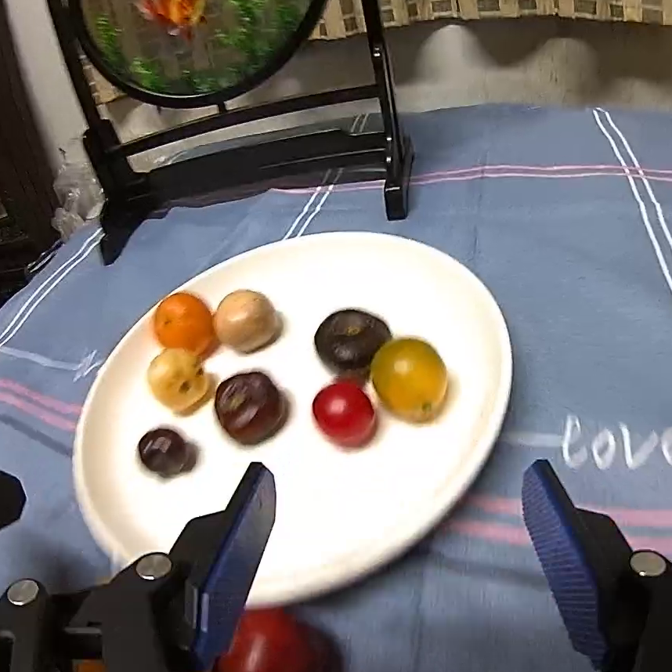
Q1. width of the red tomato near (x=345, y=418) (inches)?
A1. Probably around 1.1 in.

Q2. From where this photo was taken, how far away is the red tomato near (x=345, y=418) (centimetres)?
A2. About 22.6 cm.

